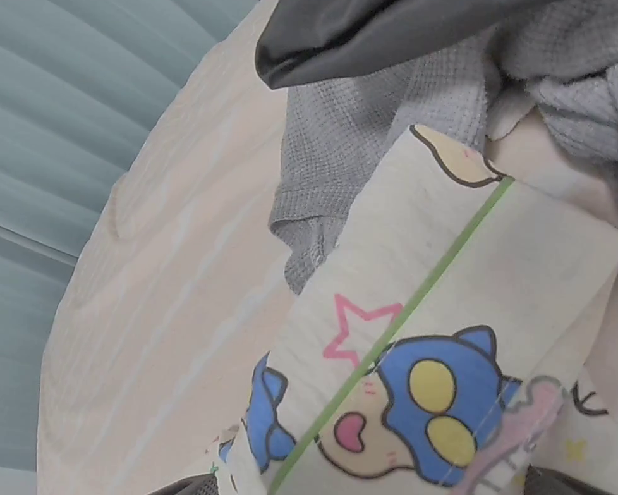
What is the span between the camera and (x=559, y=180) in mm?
99

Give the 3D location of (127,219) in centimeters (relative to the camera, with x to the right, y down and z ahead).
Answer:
(-31.5, -5.8, 54.9)

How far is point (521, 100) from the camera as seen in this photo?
0.121 metres

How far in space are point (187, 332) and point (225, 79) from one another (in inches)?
16.67

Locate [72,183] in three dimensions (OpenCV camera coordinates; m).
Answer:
(-0.876, -0.265, 1.104)

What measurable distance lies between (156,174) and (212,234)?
33.3 cm

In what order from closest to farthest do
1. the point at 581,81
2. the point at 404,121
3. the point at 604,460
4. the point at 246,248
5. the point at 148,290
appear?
the point at 604,460 → the point at 581,81 → the point at 404,121 → the point at 246,248 → the point at 148,290

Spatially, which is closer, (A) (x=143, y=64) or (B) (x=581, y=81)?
(B) (x=581, y=81)

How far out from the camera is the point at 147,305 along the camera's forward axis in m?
0.313

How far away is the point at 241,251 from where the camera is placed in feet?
0.706

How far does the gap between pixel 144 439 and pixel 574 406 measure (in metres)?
0.282

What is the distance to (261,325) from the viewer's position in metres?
0.167

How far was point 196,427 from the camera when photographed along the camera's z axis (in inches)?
6.84

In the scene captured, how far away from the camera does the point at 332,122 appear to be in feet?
0.519

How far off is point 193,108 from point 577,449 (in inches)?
25.84

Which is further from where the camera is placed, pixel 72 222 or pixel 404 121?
pixel 72 222

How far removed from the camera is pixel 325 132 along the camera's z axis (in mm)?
160

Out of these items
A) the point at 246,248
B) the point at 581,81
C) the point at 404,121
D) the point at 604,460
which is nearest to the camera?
the point at 604,460

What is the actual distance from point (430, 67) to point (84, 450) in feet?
1.719

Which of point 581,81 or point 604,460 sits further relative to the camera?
point 581,81

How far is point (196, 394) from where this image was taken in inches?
7.38

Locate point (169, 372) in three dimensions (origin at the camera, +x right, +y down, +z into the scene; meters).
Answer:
(-0.107, 0.089, 0.226)

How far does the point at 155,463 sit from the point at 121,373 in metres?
0.145
